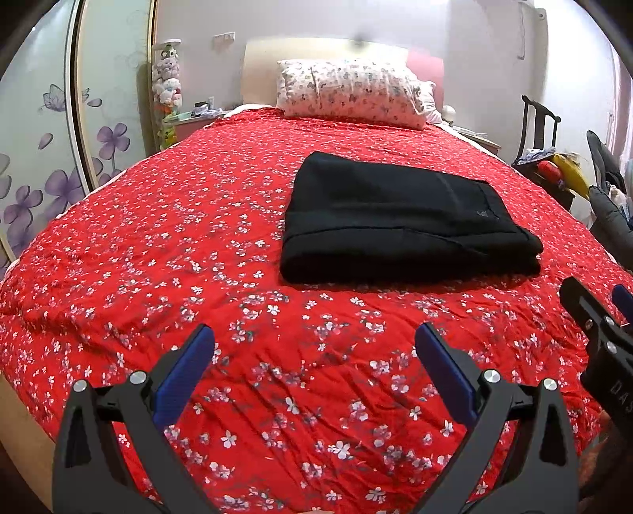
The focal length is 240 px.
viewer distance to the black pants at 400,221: 22.3 centimetres
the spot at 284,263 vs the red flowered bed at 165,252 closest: the spot at 284,263
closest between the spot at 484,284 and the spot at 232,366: the spot at 232,366
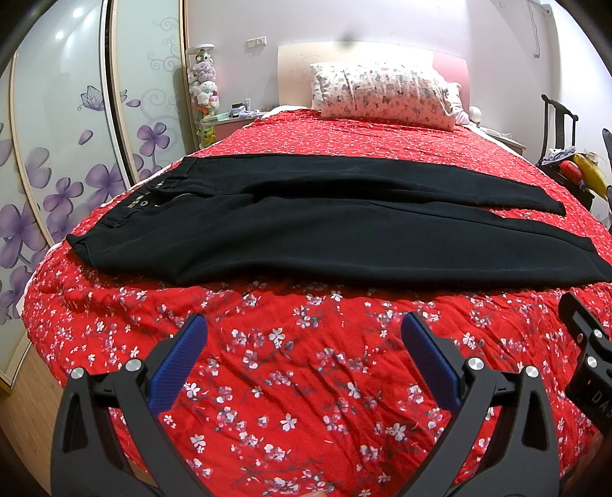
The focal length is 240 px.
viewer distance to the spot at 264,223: 21.9 centimetres
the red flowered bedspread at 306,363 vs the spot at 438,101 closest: the red flowered bedspread at 306,363
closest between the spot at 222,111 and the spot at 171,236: the spot at 171,236
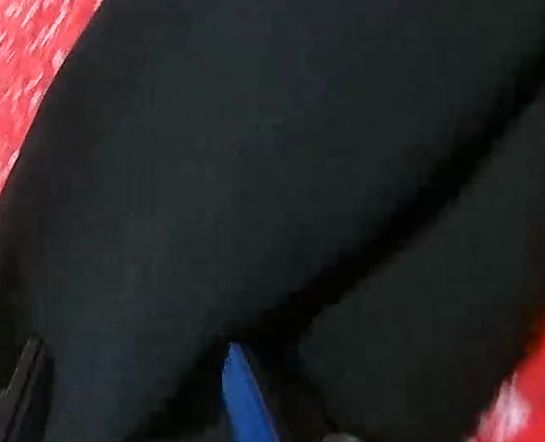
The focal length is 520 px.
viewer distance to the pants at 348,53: 10.2 centimetres
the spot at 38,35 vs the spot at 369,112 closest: the spot at 369,112
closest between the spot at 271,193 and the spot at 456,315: the spot at 456,315
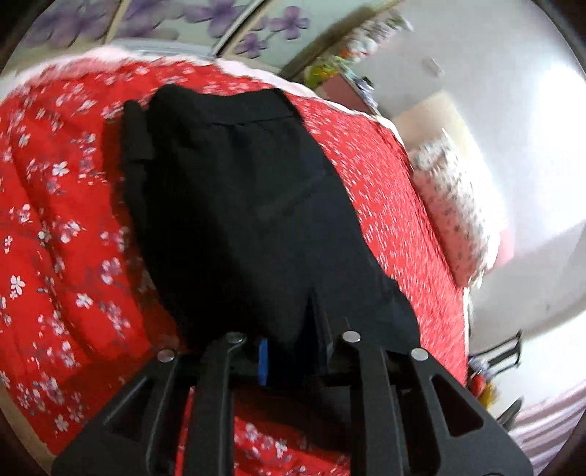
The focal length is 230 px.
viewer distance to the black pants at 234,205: 10.6 centimetres
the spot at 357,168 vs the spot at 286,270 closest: the spot at 286,270
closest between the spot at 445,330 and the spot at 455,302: the spot at 445,330
